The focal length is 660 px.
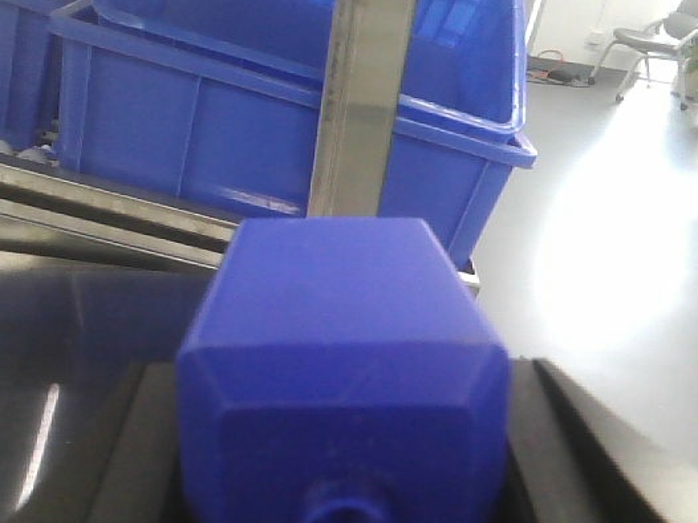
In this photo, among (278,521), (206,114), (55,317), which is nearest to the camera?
(278,521)

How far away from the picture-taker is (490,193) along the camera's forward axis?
2.176 ft

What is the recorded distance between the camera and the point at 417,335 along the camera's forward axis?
0.07 m

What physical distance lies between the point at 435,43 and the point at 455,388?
909 millimetres

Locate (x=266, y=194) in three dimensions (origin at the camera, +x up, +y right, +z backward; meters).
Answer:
(0.069, -0.085, -0.671)

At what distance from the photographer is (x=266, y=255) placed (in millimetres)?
96

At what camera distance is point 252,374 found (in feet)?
0.24

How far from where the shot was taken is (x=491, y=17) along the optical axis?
0.81 meters

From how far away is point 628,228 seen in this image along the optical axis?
286.9 centimetres

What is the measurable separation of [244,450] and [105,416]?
3.0 centimetres

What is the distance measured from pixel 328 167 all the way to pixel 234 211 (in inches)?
5.71

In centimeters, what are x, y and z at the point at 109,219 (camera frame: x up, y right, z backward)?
(4.2, -23.7, -64.8)

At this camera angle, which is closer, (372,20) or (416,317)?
(416,317)

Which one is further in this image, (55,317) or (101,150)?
(101,150)

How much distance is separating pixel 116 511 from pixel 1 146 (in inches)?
28.03

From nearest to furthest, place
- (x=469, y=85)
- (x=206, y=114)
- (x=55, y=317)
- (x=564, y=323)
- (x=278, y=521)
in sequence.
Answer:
(x=278, y=521) < (x=55, y=317) < (x=206, y=114) < (x=469, y=85) < (x=564, y=323)

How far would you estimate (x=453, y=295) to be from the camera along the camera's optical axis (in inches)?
3.34

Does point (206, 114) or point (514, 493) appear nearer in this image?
point (514, 493)

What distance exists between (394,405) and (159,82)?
0.60m

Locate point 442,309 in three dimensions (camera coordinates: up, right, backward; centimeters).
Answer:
(-0.6, 1.1, -8.1)

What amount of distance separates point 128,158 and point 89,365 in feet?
0.77

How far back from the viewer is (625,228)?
286.5 cm

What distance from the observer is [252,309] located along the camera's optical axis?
8.1 cm
